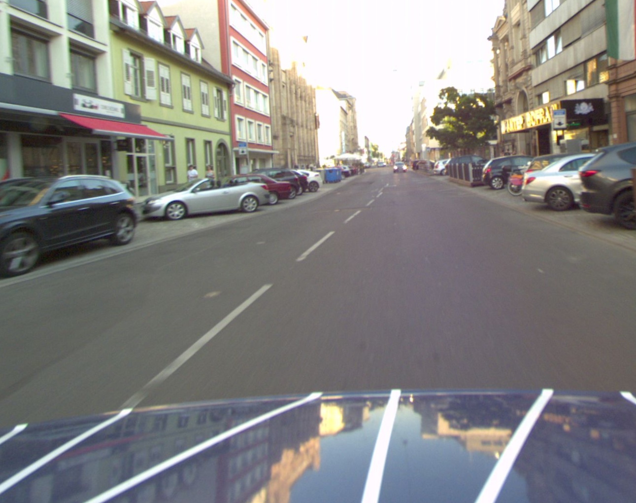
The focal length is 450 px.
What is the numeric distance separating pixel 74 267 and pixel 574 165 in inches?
448

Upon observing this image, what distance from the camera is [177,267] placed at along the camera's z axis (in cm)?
895

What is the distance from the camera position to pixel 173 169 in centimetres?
2595

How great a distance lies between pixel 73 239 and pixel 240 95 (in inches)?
1127

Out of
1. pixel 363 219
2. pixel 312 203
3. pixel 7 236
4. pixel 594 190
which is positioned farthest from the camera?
pixel 312 203

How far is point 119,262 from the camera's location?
1017 centimetres

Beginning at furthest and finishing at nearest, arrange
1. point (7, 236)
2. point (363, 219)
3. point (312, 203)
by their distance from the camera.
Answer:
point (312, 203) > point (363, 219) > point (7, 236)

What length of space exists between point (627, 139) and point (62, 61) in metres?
24.4

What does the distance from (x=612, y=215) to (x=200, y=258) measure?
317 inches

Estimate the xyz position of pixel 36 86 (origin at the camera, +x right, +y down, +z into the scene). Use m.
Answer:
(-8.42, -5.14, 14.68)

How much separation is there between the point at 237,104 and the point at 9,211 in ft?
87.1

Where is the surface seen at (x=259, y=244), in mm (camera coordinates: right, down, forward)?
(-1205, -224, 10611)

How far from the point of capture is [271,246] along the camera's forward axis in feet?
33.1

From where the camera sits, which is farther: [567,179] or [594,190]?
[567,179]

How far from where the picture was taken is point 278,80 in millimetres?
47705

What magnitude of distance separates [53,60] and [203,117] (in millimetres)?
12343

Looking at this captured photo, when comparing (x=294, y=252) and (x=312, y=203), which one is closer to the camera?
(x=294, y=252)

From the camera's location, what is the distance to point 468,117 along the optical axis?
56226 millimetres

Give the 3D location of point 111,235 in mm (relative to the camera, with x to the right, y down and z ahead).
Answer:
(-4402, -448, 10924)

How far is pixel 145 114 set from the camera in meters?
20.3

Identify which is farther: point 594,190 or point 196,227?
point 196,227

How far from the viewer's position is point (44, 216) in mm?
9215

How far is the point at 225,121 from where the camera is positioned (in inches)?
1291
